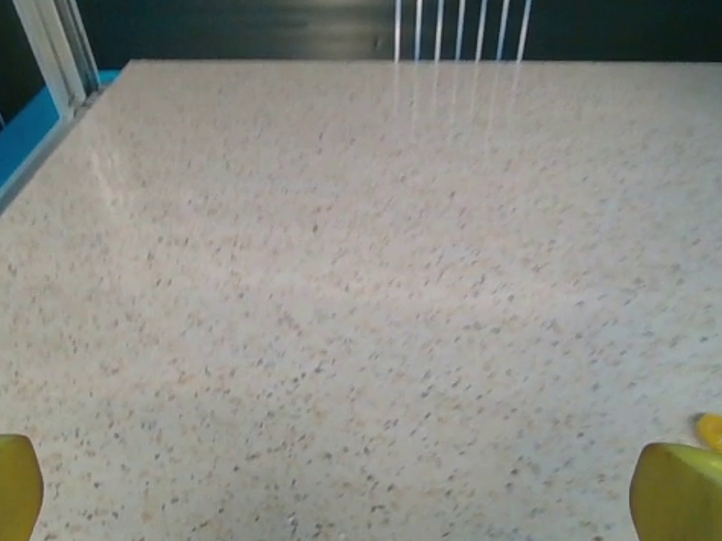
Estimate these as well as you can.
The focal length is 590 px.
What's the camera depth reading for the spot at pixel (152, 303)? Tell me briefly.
33.1 centimeters from the camera.
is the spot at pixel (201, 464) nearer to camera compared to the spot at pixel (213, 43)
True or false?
true
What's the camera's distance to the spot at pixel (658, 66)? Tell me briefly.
I'd say 52.7 centimeters.
